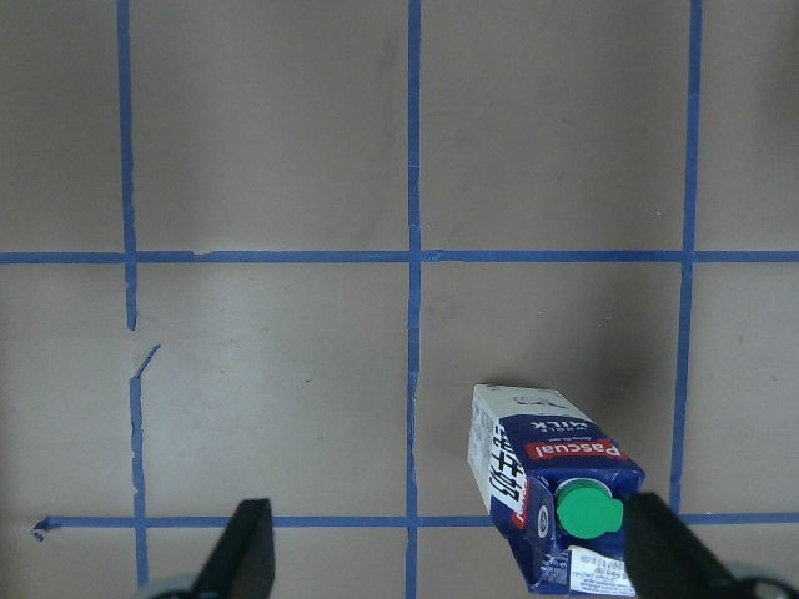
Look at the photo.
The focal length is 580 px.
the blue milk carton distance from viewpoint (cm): 33
